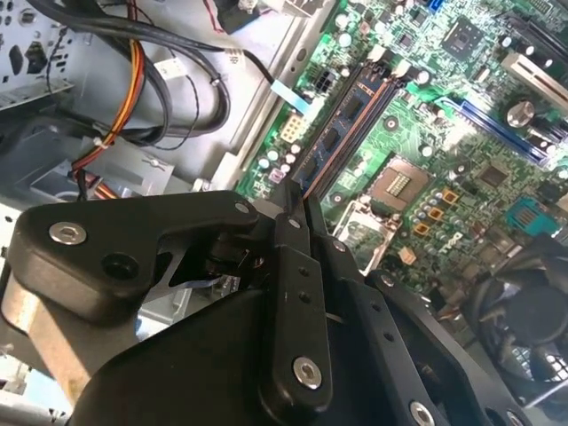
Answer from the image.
hey which is further back, the green motherboard at [461, 134] or the point at [295, 287]
The green motherboard at [461, 134].
Tell me by how much the ram at [343, 129] is farther from the camera than the point at [82, 222].
19.5 centimeters.
How far is the point at [377, 86] from me, looking through this camera?
25.2 centimeters.
